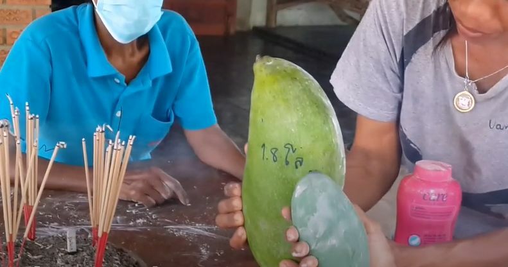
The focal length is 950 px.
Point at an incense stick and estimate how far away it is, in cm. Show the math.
Position in the image: (42, 187)
Endpoints: (23, 238), (60, 142)
Span in pixels = sqrt((60 - 23)^2 + (238 - 142)^2) = 103 px
Physical span: about 14.5 cm
Depth = focal length * physical span / span in pixels = 950 * 14.5 / 103 = 133.7 cm
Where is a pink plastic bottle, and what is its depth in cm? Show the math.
Position in the image: (428, 205)
Endpoints: (417, 246), (438, 162)
Span in pixels = sqrt((438 - 417)^2 + (246 - 162)^2) = 87 px
Physical span: about 14.7 cm
Depth = focal length * physical span / span in pixels = 950 * 14.7 / 87 = 160.5 cm
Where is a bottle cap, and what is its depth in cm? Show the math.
Position in the image: (433, 171)
Endpoints: (414, 168), (451, 173)
Span in pixels = sqrt((451 - 414)^2 + (173 - 168)^2) = 37 px
Physical span: about 6.2 cm
Depth = focal length * physical span / span in pixels = 950 * 6.2 / 37 = 159.2 cm
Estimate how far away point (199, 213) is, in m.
1.724
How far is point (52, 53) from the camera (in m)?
1.924
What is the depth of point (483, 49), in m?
1.705
